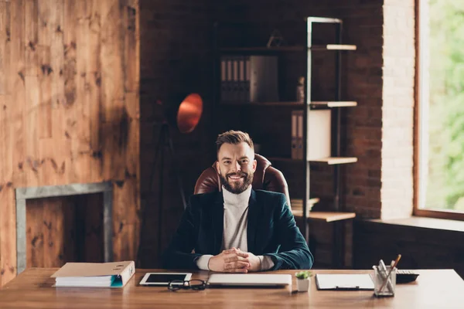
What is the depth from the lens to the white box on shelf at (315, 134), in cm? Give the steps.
Edge pixels: (310, 109), (310, 160)
Physical span across the view: about 35.0 cm
Span in the image = 160 - 109 = 51 px
Focal length: about 720 px
Distance = focal length * physical span / span in the image = 720 * 35.0 / 51 = 494.1 cm
